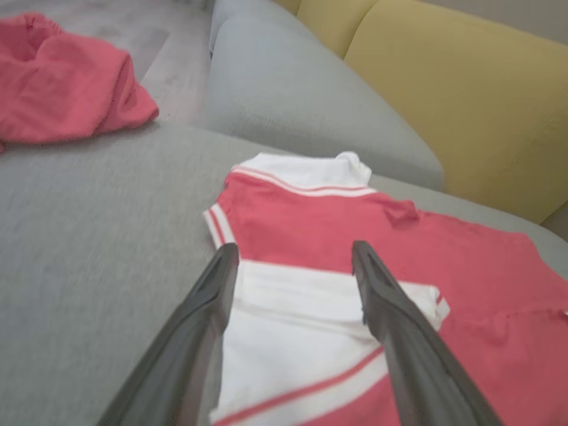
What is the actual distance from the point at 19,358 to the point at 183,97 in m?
1.32

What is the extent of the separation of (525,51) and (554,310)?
68.1cm

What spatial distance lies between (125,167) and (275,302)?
0.518 ft

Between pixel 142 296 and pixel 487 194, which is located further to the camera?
pixel 487 194

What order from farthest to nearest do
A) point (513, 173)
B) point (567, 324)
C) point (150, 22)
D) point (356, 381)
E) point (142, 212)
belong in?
point (150, 22) > point (513, 173) > point (567, 324) > point (142, 212) > point (356, 381)

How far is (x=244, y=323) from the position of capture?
0.15m

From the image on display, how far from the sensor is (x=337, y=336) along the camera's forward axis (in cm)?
15.4

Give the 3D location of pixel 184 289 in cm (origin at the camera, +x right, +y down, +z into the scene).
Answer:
(-5.5, 4.3, 16.1)

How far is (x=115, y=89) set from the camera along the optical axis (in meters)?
0.26

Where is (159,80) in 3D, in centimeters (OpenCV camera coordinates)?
(-55.2, -59.0, 131.2)

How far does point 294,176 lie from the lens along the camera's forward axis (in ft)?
0.93

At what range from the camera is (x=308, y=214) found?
9.72 inches

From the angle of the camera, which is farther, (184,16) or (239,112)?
(184,16)

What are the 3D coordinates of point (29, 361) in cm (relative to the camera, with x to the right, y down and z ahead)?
(-10.5, 6.1, 11.4)

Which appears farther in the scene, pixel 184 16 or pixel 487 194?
pixel 184 16

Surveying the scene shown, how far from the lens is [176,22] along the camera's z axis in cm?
218.8

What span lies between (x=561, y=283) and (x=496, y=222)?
0.462ft

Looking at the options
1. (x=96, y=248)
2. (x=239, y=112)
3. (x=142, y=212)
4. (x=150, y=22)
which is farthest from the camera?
(x=150, y=22)

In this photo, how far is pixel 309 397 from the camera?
0.422ft

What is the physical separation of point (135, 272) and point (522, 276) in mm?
369

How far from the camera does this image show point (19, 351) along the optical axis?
0.380 feet

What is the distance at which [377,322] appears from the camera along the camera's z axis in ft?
0.26

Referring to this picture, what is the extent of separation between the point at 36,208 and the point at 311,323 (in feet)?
0.57
